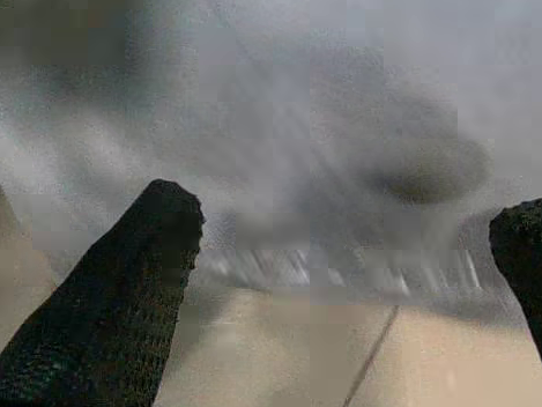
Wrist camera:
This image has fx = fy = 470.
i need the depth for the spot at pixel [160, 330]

About 8.0 cm.

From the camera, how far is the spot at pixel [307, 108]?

It's about 13.4 cm away.

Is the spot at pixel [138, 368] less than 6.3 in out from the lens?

Yes.

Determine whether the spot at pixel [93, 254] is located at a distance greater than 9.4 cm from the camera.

No.

